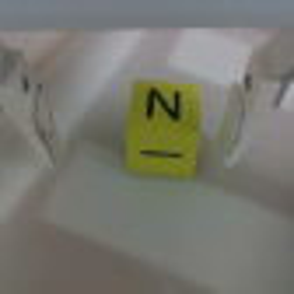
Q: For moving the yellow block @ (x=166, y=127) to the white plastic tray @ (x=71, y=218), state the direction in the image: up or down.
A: down
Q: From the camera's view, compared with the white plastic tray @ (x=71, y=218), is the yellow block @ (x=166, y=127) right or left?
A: right
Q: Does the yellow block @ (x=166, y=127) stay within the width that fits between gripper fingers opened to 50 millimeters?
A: yes
